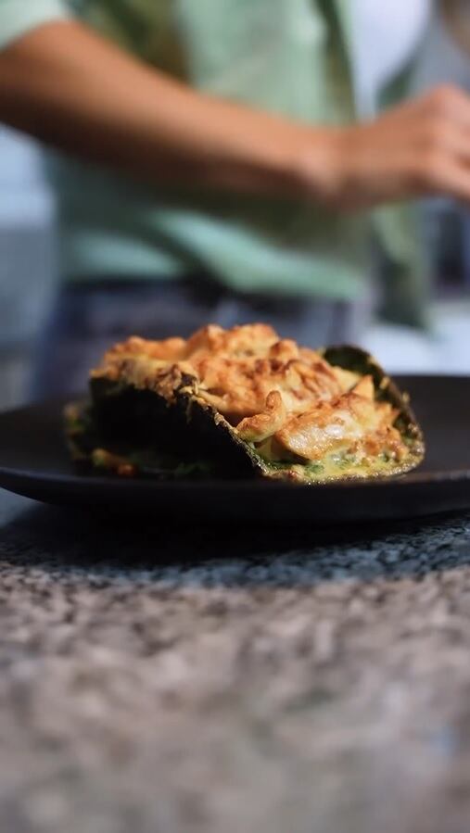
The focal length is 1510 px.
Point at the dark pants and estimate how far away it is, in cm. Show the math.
Pixel: (170, 317)
Endpoints: (42, 336), (364, 306)
Size in pixels = sqrt((364 - 42)^2 + (336 - 306)^2) = 323 px
Real size ≈ 37.0 cm
Distance from the camera = focal length * real size / size in pixels = 1510 * 37.0 / 323 = 173.0 cm
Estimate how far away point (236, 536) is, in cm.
98.4
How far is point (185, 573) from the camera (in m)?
0.931
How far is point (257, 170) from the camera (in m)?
1.606
